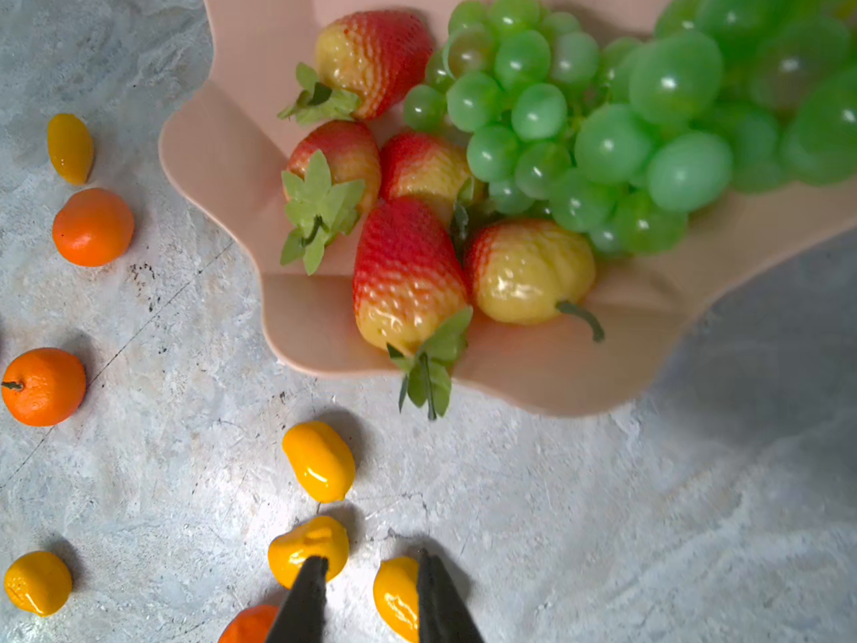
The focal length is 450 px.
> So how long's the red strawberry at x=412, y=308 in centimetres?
about 7.6 centimeters
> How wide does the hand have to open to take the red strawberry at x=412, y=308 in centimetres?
about 3.9 centimeters
